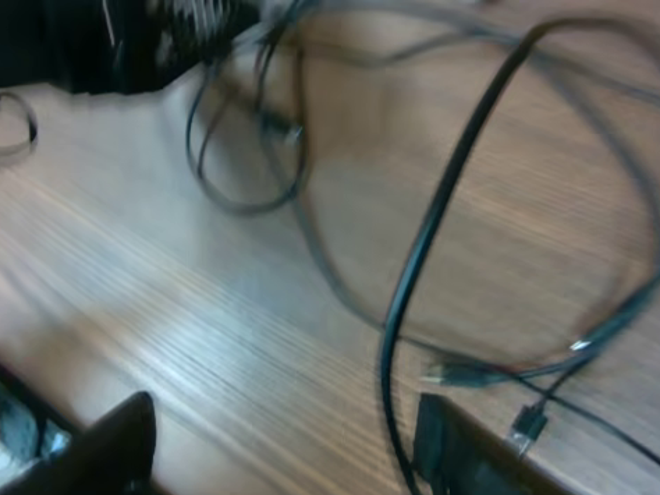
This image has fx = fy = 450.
| the small plug at pixel column 529, row 423 horizontal offset from tool tip | right by 14.5 cm |
| the small plug at pixel column 529, row 423 vertical misalignment, end effector frame | down by 14.0 cm |
| remaining end effector advance to the small plug at pixel column 529, row 423 | 13.5 cm |
